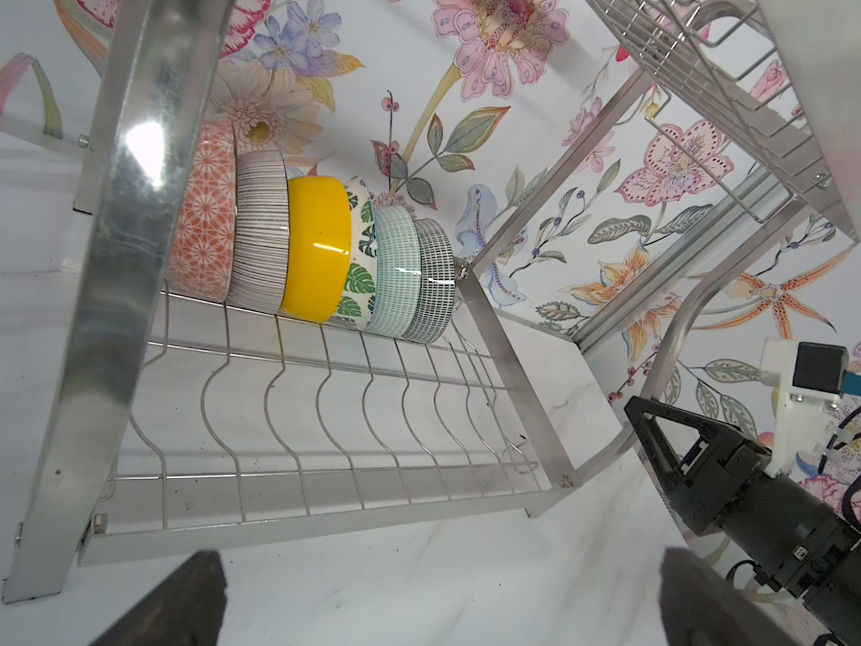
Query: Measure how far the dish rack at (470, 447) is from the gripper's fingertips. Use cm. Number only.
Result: 36.2
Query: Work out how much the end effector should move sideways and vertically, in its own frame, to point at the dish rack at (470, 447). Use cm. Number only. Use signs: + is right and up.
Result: 2.6, -21.9
